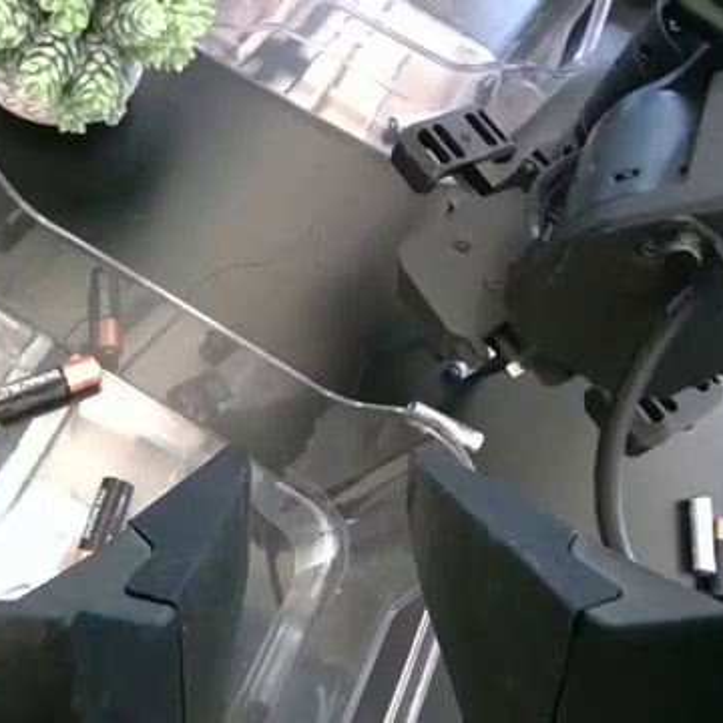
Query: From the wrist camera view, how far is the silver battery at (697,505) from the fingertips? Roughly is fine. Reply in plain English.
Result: The silver battery at (697,505) sits 35 centimetres from the gripper's fingertips.
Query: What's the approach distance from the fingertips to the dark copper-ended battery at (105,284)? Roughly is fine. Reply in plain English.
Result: The axial distance from the jaws to the dark copper-ended battery at (105,284) is 16 centimetres.
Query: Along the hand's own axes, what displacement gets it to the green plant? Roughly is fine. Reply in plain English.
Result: The move that takes the tool tip to the green plant, in its own frame, is 9 centimetres left, 9 centimetres up and 20 centimetres forward.
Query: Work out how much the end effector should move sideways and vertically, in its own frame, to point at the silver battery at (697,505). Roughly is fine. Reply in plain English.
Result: The in-plane displacement from the gripper axis to the silver battery at (697,505) amounts to 23 centimetres right and 14 centimetres down.
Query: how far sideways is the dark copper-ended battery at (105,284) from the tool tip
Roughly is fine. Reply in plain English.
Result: Measured left/right from the fingertips, the dark copper-ended battery at (105,284) sits 8 centimetres left.
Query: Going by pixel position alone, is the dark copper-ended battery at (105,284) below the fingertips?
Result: No.
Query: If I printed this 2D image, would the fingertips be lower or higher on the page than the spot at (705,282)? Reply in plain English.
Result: In the 2D image, the fingertips appear lower than the spot at (705,282).
